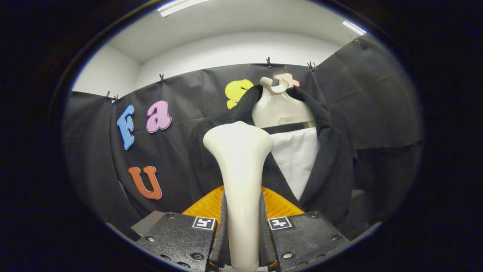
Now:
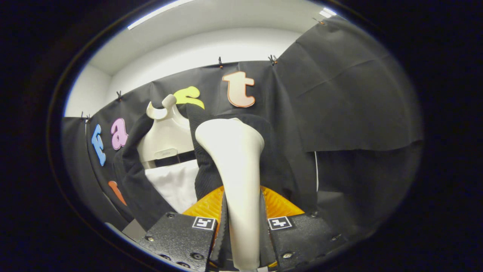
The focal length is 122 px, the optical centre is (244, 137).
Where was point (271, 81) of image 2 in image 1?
[312, 85]
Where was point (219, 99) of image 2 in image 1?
hidden
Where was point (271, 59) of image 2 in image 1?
[310, 65]
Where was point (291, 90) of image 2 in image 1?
[329, 94]
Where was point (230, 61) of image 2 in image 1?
[276, 62]
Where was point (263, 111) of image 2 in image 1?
hidden
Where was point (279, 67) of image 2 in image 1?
[319, 73]
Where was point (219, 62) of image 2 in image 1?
[268, 61]
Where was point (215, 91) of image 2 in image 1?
hidden
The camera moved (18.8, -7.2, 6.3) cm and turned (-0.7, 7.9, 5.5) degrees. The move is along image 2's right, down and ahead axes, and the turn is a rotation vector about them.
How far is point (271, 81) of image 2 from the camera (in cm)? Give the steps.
In image 1: (312, 85)
Lens distortion: too large to triangulate
Depth by eye ≈ 79.5 cm
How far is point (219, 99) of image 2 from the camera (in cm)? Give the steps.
In image 1: hidden, so can't triangulate
Depth by eye ≈ 68.6 cm
